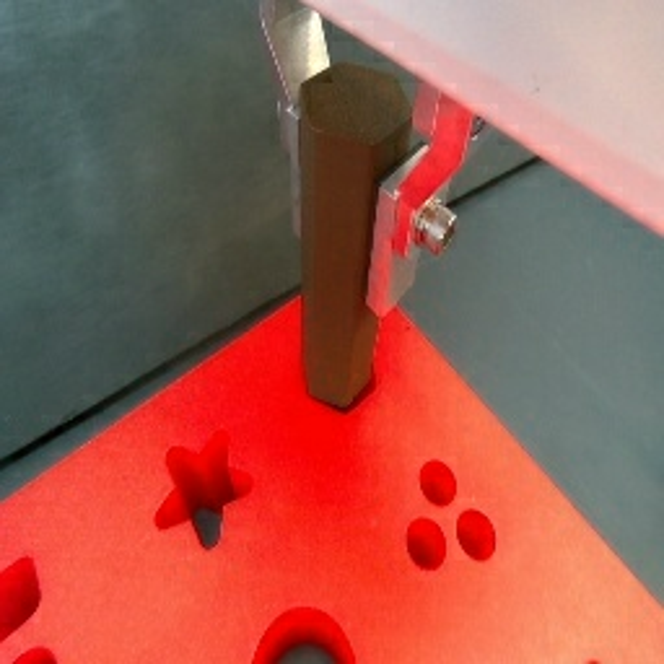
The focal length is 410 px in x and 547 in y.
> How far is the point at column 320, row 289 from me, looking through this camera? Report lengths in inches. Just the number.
5.6
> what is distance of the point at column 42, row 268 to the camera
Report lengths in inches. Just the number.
8.5
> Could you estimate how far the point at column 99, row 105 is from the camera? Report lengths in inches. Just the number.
8.8
